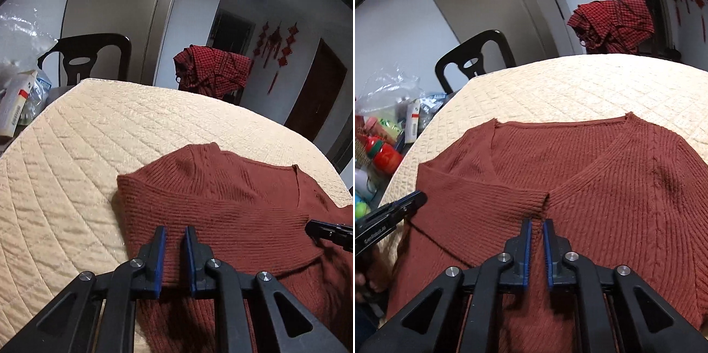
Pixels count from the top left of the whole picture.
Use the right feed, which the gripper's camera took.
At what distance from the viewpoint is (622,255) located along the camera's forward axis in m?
0.09

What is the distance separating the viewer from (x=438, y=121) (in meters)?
0.41

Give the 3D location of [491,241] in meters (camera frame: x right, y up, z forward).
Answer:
(-0.034, -0.055, 0.132)

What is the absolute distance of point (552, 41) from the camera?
0.72 m

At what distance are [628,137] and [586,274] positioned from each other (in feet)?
0.46

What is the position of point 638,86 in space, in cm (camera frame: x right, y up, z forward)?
(17.1, 14.8, 20.1)

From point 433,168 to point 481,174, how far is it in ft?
0.38

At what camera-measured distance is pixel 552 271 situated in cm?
7.0

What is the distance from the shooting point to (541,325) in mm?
82

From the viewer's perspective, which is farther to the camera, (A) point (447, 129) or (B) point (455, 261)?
(A) point (447, 129)

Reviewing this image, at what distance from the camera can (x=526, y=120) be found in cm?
23.5

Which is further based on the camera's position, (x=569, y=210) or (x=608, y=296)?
(x=569, y=210)

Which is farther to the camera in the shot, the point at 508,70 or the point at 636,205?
the point at 508,70

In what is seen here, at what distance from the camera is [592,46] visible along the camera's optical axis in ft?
2.19

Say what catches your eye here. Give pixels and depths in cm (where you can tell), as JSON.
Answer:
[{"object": "red bottle", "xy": [383, 155]}, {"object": "sleeve cuffs", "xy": [545, 198], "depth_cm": 13.6}]

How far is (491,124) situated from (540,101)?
88 mm

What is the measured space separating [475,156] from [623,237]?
192 millimetres

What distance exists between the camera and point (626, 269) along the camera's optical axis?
0.204ft
